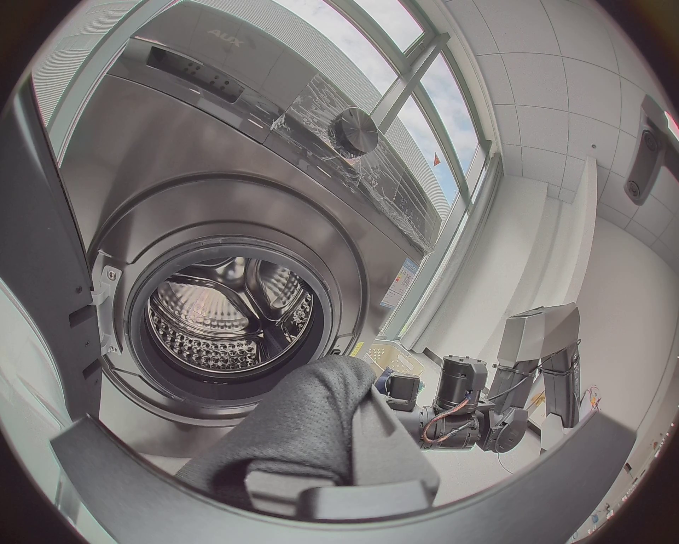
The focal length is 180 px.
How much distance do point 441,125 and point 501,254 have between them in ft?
4.958

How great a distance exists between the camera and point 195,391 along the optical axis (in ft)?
0.772

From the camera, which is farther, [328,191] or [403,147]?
[403,147]

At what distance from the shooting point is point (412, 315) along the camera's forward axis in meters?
2.019

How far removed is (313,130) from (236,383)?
0.453 meters

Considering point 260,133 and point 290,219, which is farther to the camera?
point 290,219

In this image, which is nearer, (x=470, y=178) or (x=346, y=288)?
(x=346, y=288)

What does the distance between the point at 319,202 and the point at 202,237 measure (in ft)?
0.462

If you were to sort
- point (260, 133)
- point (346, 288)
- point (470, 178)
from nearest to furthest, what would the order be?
point (260, 133) < point (346, 288) < point (470, 178)

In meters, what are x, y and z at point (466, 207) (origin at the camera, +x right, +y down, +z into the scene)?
(1.502, -0.751, 1.813)

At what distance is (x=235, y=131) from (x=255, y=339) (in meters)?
0.591

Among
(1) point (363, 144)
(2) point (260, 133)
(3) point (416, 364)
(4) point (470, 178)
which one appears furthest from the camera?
(4) point (470, 178)

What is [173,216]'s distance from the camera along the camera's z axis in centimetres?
14.3

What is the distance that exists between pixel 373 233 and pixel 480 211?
227.3 cm

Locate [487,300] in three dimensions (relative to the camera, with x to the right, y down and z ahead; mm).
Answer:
(1663, 320, 1693)

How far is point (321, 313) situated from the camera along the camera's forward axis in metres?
0.309

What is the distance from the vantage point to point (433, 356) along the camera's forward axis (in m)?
1.966

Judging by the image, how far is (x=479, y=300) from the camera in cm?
175.1

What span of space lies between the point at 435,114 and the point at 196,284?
177.5 centimetres

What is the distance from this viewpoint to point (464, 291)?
1.876 meters

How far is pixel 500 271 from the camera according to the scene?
163.2cm

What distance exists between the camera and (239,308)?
0.520 metres

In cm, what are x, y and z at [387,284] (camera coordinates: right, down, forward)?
(9.6, 2.6, 35.5)
